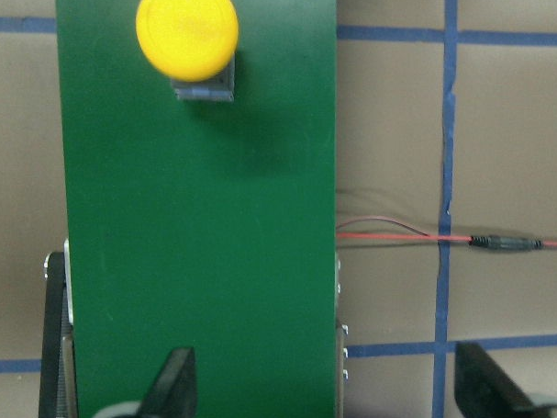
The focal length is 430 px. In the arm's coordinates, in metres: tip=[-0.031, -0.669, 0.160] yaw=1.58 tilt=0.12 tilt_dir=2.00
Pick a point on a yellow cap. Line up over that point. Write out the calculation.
Yellow cap: at (185, 16)
Spot straight below the gripper: (294, 290)
Offset right in the image ~ -0.047 m
Offset up in the image ~ 0.125 m
Image right, in the arm's axes = (cos(yaw), sin(yaw)) = (cos(1.58), sin(1.58)) = (-0.009, 1.000)
Image up, in the arm's axes = (-sin(yaw), cos(yaw)) = (-1.000, -0.009)
Move = offset right * image right + offset up * image up = -0.047 * (-0.009, 1.000) + 0.125 * (-1.000, -0.009) = (-0.125, -0.048) m
Goal = tip + move = (-0.031, -0.669) + (-0.125, -0.048) = (-0.156, -0.717) m
Length of the move = sqrt((-0.125)**2 + (-0.048)**2) = 0.134 m
Lined up before the move (within 0.02 m)? 0.134 >= 0.02, so no
